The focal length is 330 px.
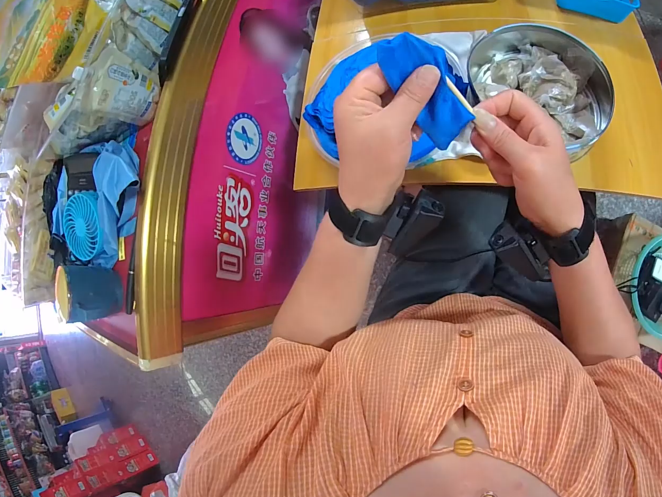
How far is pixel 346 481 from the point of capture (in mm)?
168

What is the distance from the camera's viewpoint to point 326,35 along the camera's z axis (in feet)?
1.681

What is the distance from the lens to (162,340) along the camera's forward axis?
370mm

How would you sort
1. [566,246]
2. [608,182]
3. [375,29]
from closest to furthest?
[566,246], [608,182], [375,29]

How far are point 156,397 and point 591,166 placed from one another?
181.7 cm

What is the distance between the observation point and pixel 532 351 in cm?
23.3

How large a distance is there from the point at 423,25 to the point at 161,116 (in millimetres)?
422

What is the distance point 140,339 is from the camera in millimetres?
349

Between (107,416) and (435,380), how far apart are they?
86.50 inches

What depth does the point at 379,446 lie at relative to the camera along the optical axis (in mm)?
190

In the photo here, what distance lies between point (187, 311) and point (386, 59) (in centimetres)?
39.6

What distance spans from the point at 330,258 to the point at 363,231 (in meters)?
0.048

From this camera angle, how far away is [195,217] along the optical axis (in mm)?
445

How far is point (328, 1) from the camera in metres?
0.506

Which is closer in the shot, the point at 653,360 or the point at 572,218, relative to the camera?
the point at 572,218

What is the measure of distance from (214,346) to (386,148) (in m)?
1.184

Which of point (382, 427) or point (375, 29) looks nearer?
point (382, 427)

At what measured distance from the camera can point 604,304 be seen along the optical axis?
9.16 inches

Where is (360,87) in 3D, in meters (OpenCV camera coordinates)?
(0.019, -0.125, 0.231)

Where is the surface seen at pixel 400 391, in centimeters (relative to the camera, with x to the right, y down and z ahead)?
(5.2, 11.0, 23.1)

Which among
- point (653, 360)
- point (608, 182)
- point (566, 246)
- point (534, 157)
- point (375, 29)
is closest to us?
point (534, 157)

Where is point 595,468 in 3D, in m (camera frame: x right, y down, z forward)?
(0.168, 0.142, 0.122)
